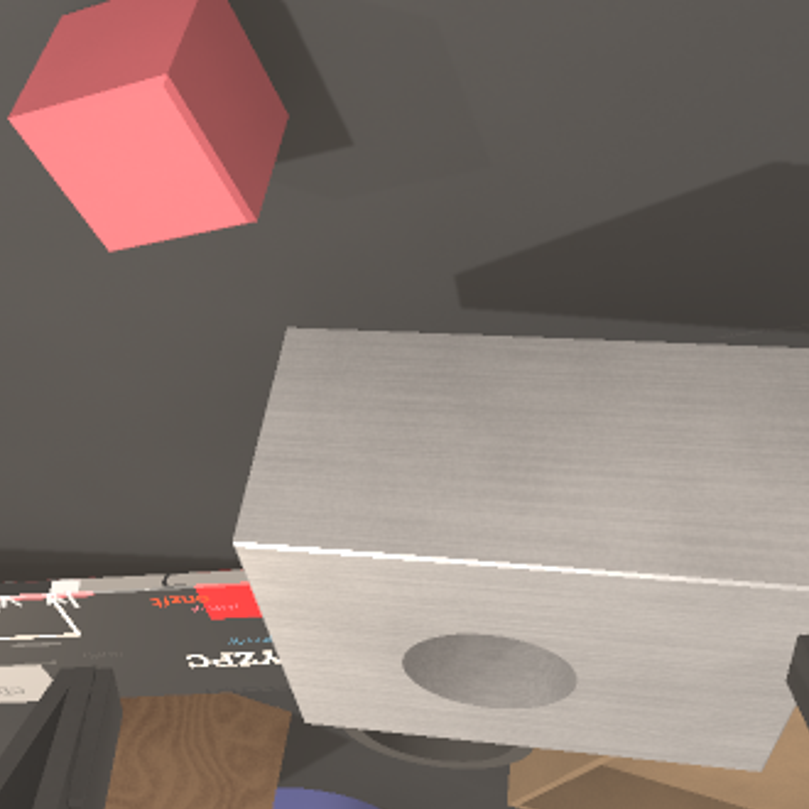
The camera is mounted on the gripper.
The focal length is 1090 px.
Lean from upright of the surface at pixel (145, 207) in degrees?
90°

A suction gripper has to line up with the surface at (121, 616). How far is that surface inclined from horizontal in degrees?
8°

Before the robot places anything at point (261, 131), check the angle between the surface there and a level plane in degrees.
90°

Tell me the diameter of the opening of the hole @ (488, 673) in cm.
3.1 cm

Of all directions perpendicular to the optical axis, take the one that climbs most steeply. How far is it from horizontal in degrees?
53°

